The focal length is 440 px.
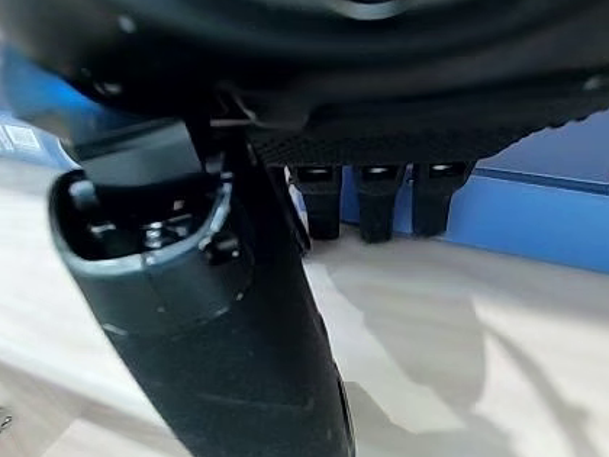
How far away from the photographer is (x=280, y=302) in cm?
6.6

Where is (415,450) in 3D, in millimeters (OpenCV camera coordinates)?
(32, 65, 121)

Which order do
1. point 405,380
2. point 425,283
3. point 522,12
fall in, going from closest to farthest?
1. point 522,12
2. point 405,380
3. point 425,283

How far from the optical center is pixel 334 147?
0.068 meters

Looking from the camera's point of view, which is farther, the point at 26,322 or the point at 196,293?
the point at 26,322

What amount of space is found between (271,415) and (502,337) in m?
0.107

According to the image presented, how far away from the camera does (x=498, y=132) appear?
0.209 feet

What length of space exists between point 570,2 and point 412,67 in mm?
16

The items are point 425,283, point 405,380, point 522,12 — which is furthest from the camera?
point 425,283

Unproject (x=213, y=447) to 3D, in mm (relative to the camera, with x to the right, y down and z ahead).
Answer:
(-16, 37, 73)

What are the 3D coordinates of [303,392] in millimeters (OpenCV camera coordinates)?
(0, 28, 73)

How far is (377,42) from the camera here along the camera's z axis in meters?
0.048

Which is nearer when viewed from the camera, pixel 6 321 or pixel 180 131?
pixel 180 131

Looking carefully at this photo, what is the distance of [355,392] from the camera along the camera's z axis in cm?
13.9

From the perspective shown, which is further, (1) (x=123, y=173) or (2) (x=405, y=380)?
(2) (x=405, y=380)

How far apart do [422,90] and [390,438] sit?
108mm

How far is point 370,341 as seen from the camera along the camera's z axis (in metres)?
0.153

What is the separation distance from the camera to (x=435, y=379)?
0.139 metres

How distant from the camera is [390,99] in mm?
55

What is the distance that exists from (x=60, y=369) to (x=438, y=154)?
0.512 ft

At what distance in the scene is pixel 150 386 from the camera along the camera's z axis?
0.066 meters

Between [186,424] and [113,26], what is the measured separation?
56 millimetres
